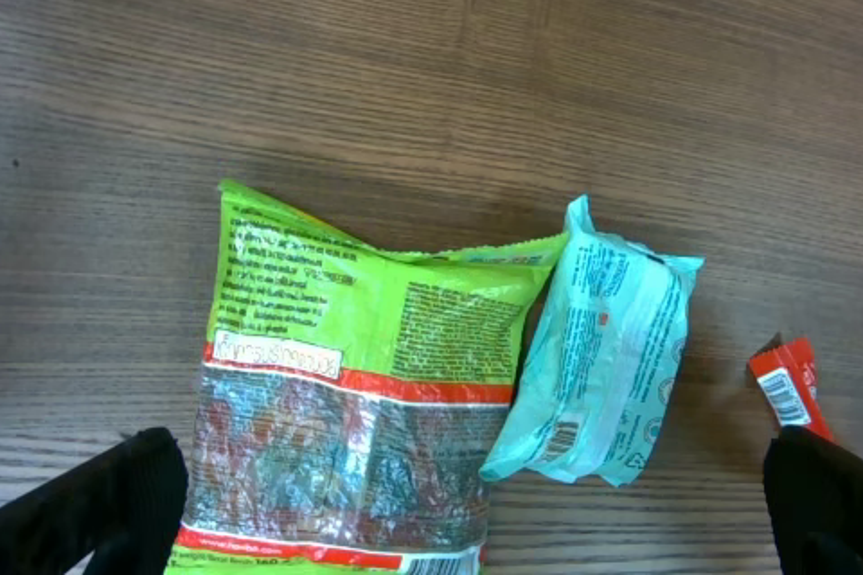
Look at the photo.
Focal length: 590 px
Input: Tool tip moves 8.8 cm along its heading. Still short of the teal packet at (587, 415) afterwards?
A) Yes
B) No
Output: A
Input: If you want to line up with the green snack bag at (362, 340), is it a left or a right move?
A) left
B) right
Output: A
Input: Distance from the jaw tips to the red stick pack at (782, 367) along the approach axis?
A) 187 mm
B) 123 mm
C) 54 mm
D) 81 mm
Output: A
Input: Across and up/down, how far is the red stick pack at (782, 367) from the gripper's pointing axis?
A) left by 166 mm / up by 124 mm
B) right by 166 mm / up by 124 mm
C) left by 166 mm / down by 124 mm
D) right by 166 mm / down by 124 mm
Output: D
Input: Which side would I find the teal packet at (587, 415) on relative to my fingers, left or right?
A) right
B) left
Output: A
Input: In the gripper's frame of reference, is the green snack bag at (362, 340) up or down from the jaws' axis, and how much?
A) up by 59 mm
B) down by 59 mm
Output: B
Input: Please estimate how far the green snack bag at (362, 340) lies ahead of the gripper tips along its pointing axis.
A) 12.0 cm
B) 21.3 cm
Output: A
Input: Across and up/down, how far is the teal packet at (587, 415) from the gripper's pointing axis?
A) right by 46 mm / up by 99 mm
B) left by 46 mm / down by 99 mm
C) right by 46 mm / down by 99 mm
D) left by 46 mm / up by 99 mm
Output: C
